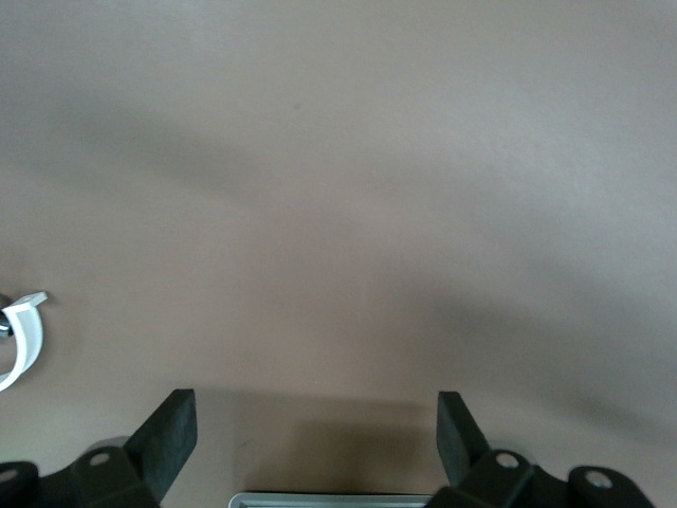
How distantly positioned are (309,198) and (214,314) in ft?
0.509

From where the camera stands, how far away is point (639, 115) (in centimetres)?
35.6

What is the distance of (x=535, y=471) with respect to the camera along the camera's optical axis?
10.3cm

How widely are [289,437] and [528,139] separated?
409mm

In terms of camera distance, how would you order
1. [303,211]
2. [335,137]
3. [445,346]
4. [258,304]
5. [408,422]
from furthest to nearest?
[408,422] > [445,346] > [258,304] > [303,211] > [335,137]

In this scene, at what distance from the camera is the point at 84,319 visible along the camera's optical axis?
409 mm

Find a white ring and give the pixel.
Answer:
(21, 339)

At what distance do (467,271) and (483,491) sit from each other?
0.332 meters

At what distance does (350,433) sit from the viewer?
1.591ft

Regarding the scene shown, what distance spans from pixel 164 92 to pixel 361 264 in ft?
0.743

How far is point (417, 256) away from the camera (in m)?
0.400

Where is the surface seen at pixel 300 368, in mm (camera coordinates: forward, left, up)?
(445, 44, -120)

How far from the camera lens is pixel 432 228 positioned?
15.32 inches

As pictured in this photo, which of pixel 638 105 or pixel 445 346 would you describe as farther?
pixel 445 346

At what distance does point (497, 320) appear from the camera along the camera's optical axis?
17.07 inches

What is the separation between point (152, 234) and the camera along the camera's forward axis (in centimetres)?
37.9

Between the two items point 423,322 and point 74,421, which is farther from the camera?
point 74,421

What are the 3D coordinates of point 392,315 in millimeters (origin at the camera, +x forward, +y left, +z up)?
(425, -53, -59)
